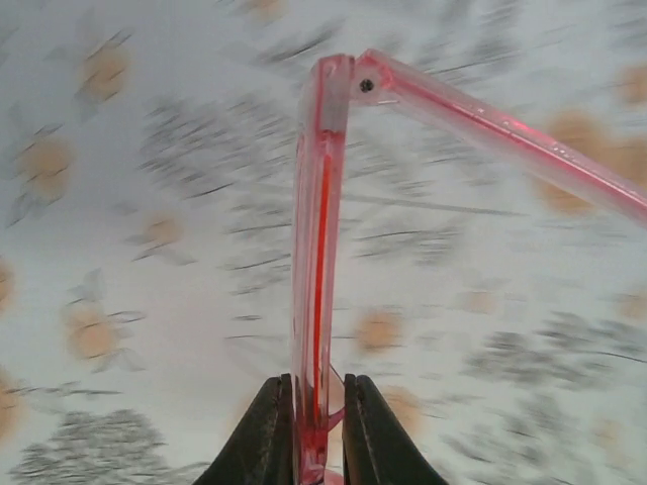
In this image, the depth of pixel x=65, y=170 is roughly 5.5 inches.
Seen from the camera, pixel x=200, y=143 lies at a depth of 6.0 inches.
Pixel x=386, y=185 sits 6.9 inches from the camera.
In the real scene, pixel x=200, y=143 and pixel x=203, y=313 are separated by 2.4 inches, point to point.
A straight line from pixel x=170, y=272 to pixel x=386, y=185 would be 3.5 inches long.
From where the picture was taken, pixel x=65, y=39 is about 5.4 inches away.
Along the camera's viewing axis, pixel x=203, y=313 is 6.1 inches out.
